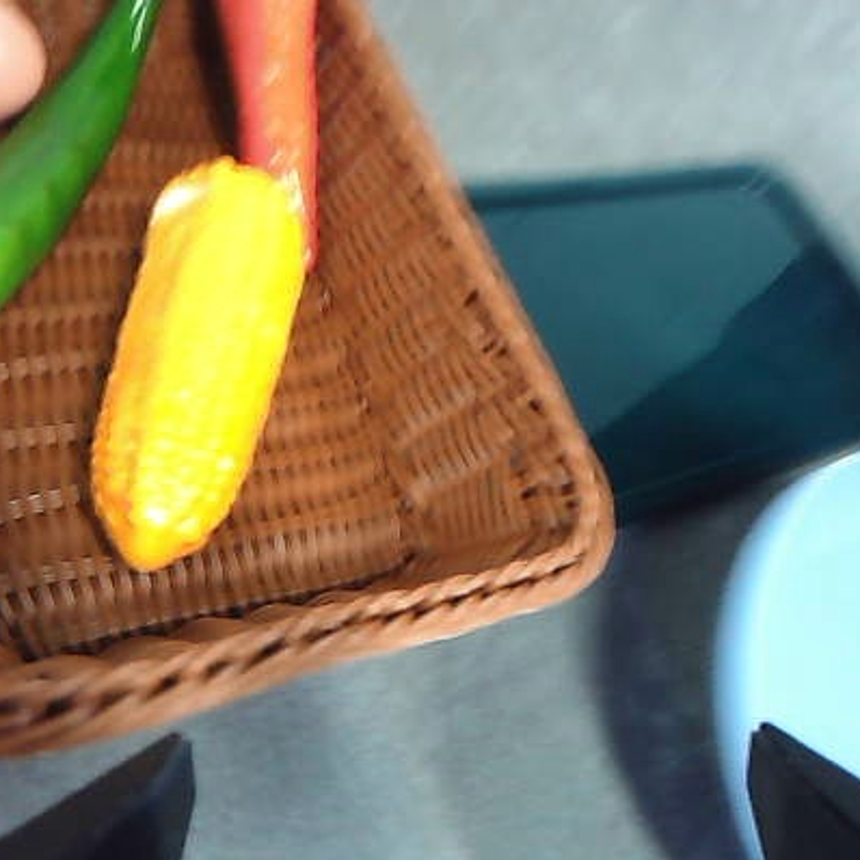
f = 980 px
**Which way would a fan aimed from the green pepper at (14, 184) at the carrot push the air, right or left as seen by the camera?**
right

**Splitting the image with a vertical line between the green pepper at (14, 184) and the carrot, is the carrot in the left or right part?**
right

